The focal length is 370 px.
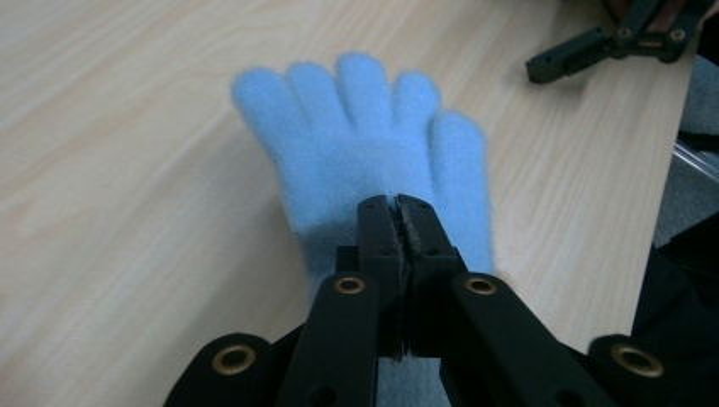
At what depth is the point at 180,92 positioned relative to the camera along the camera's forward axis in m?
0.18

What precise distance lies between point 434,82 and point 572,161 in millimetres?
92

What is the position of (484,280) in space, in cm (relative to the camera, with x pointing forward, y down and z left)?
(7.4, 1.5, -2.5)

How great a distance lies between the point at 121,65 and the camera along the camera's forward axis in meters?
0.18

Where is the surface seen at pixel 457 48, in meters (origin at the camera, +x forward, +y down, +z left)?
(0.230, -0.098, -0.061)

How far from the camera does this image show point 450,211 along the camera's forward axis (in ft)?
0.45

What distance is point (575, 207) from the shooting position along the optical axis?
7.93 inches

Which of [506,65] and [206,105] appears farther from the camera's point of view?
[506,65]

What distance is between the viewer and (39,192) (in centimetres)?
15.3

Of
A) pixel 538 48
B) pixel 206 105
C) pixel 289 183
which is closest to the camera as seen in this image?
pixel 289 183

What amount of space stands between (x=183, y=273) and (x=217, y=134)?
68 mm

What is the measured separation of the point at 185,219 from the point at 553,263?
0.18 meters

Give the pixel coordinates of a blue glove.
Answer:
(373, 160)

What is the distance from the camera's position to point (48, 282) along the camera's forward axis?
14.2 centimetres

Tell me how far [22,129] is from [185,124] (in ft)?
0.22

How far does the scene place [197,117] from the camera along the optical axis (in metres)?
0.18

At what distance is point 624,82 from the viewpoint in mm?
247

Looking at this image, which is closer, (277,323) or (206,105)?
(277,323)
